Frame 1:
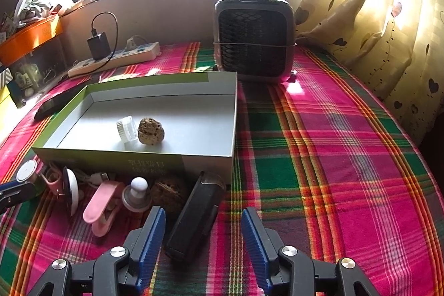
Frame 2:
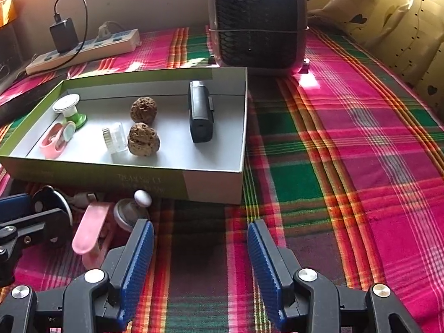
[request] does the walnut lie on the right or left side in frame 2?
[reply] Left
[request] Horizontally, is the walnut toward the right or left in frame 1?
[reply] Left
